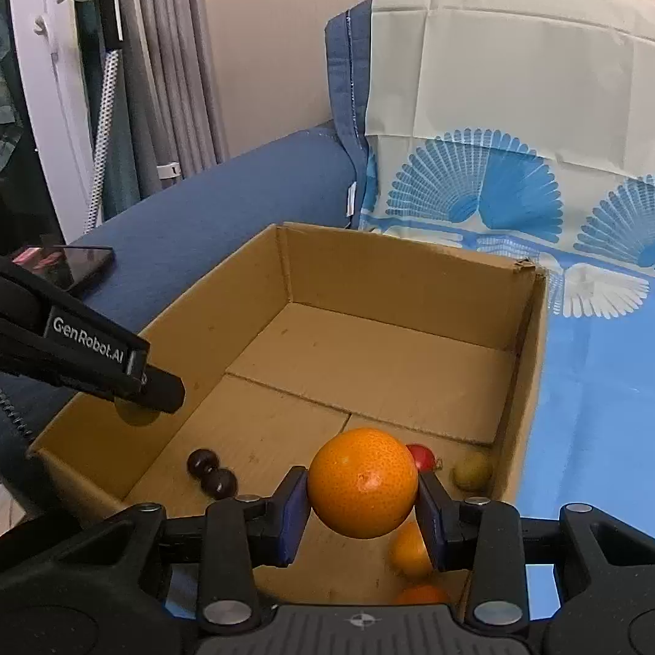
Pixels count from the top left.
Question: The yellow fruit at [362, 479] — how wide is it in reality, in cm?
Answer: 3.1 cm

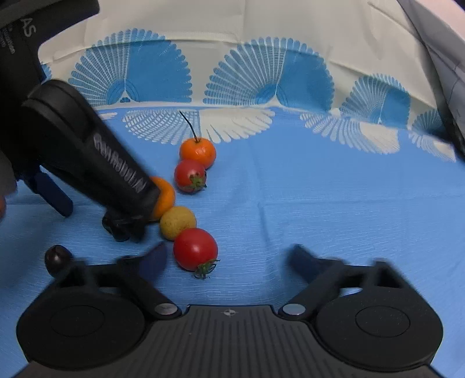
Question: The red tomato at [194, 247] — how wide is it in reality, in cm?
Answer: 3.2 cm

